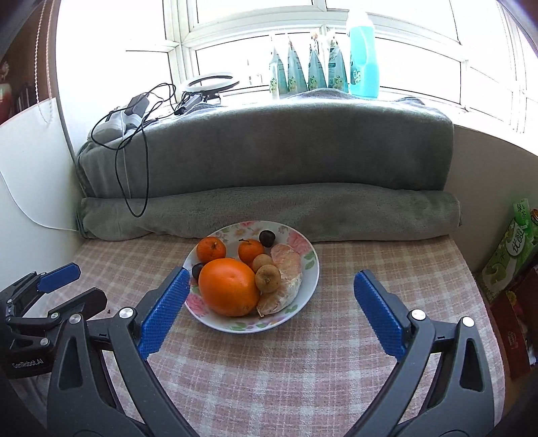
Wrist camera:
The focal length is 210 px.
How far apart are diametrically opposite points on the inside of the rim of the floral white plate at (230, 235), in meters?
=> 0.167 m.
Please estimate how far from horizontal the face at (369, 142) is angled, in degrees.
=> 87°.
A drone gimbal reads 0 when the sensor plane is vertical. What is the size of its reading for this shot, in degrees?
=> 38°.
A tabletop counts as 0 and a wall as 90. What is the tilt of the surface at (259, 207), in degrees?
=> 63°.
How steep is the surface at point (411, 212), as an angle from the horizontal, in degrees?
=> 37°.
